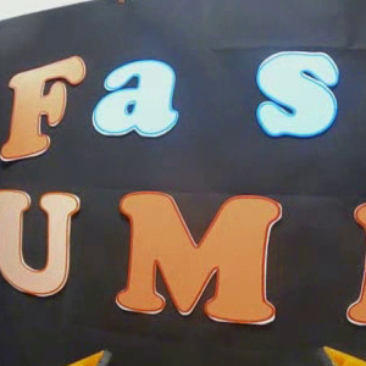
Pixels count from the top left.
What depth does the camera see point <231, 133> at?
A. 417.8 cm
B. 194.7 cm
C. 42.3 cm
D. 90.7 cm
D

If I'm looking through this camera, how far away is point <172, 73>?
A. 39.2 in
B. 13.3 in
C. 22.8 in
A

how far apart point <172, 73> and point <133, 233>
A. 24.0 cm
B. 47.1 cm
B

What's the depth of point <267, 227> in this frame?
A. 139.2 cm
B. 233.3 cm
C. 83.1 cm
C

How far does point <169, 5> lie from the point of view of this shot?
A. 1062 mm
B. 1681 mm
A

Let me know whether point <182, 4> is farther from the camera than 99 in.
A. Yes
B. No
B

